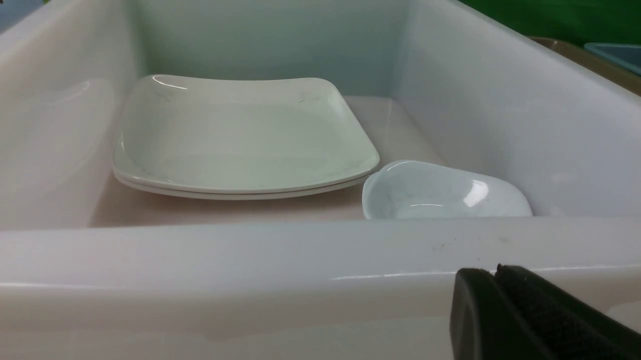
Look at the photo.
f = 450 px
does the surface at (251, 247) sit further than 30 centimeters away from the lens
No

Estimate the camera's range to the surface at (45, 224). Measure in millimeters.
About 299 millimeters

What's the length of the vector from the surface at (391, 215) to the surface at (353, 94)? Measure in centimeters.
About 30.4 centimeters

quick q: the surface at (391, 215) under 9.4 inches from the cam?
No

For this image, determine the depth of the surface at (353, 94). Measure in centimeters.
About 62.3 centimeters

